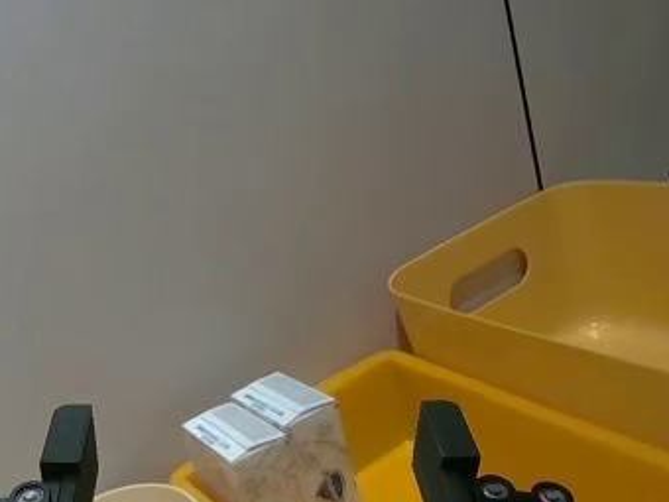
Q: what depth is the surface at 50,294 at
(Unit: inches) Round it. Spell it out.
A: sixteen inches
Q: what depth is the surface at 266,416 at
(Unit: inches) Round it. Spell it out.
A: seventeen inches
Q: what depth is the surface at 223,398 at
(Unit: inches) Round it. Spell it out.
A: nineteen inches
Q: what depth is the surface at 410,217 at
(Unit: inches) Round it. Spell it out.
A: twenty-two inches
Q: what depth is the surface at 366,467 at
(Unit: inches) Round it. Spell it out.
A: twenty-one inches
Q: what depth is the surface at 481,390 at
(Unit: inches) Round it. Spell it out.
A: eighteen inches
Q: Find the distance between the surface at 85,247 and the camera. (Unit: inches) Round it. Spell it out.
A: sixteen inches
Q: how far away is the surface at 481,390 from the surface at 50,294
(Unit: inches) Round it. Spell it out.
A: ten inches
